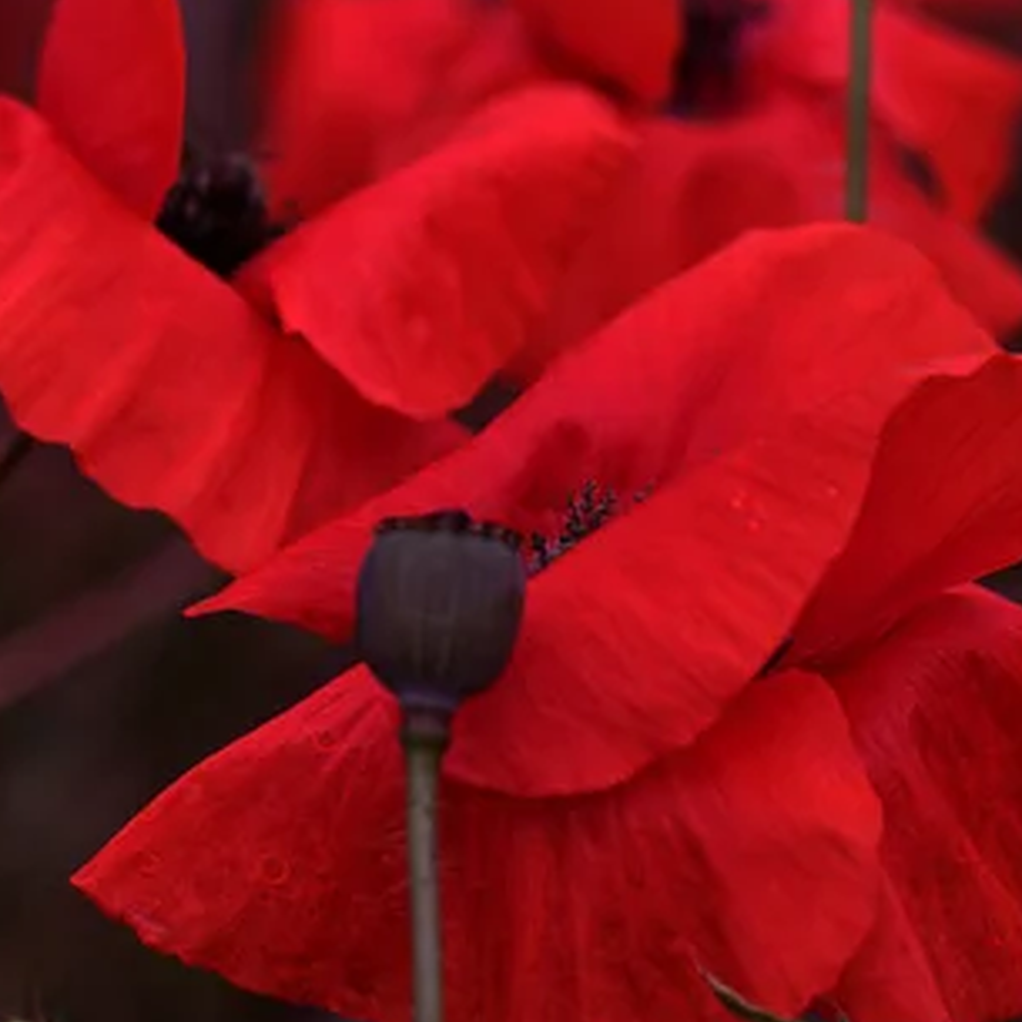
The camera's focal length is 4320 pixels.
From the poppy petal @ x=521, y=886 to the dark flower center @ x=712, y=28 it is 21.9 centimetres.
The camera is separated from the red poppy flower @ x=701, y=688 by 32.8 centimetres.
